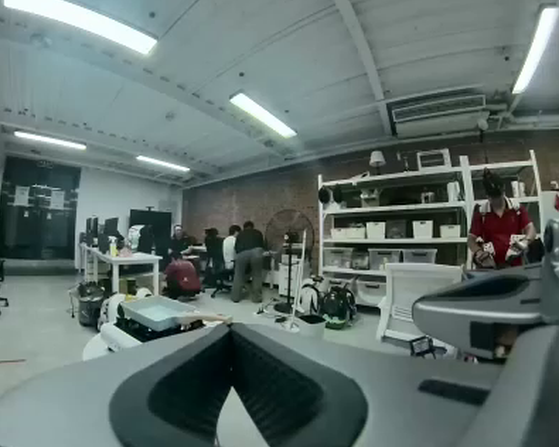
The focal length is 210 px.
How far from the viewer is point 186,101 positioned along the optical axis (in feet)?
7.293

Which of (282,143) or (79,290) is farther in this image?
(282,143)

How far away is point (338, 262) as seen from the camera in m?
3.078

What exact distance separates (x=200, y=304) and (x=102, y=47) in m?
3.418

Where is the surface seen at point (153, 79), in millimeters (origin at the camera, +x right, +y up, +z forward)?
(-1329, 1640, 1819)

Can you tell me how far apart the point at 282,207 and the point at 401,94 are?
2687 mm

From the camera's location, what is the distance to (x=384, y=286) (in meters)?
2.712

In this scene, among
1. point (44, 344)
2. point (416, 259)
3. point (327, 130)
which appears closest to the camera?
point (44, 344)

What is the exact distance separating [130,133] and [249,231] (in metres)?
2.775

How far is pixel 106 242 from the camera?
1.961 m

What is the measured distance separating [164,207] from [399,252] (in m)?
5.202

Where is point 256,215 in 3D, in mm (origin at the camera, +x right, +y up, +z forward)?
(-461, 160, 4429)

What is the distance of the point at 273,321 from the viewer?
8.365ft

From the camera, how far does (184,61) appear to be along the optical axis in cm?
173.5

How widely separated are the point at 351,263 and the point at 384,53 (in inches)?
100.07

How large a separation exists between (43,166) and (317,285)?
19.094 feet

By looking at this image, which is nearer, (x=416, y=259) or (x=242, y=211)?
(x=416, y=259)

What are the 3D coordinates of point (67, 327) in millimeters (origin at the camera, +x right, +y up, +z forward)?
(-2034, -1111, 1351)

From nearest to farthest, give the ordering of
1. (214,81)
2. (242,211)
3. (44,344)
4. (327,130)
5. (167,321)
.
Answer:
(167,321)
(44,344)
(214,81)
(327,130)
(242,211)

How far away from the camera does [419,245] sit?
2855 mm

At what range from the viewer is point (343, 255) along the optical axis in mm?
3047

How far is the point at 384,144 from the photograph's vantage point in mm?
3212

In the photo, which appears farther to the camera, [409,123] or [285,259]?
[285,259]
